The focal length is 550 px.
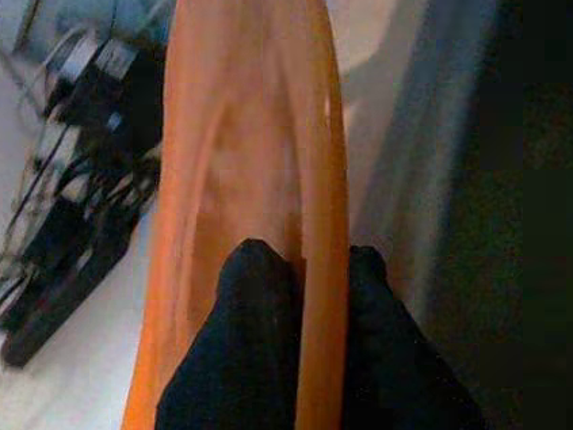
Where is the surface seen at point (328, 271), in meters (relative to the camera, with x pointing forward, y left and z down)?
(0.069, -0.005, 0.007)

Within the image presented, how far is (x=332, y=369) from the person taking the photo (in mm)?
62

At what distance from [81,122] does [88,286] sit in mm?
208

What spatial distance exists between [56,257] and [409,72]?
38.8cm

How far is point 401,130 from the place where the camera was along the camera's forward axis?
223 mm

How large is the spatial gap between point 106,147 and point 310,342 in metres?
0.595

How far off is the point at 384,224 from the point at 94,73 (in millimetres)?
497

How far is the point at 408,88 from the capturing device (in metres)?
0.238

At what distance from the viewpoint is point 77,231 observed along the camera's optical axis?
0.508 meters

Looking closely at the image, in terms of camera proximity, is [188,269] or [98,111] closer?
[188,269]

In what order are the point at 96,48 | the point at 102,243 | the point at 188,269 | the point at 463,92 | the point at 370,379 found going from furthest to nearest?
the point at 96,48 → the point at 102,243 → the point at 463,92 → the point at 188,269 → the point at 370,379

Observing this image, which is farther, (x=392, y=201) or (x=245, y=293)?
(x=392, y=201)

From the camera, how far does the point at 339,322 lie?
0.066 meters

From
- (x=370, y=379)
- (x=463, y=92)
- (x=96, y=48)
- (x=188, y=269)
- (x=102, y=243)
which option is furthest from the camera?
(x=96, y=48)

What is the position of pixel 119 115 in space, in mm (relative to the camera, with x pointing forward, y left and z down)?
(603, 189, -112)

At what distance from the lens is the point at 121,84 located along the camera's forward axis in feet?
1.980

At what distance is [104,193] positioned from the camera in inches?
22.40

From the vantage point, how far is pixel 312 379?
6.2cm

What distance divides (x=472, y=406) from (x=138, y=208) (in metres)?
0.493

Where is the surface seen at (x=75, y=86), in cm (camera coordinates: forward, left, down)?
(59.8, 23.8, -14.5)

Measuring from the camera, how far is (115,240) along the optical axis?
498 mm

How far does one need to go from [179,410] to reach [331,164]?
37 mm

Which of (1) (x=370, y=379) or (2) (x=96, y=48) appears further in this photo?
(2) (x=96, y=48)
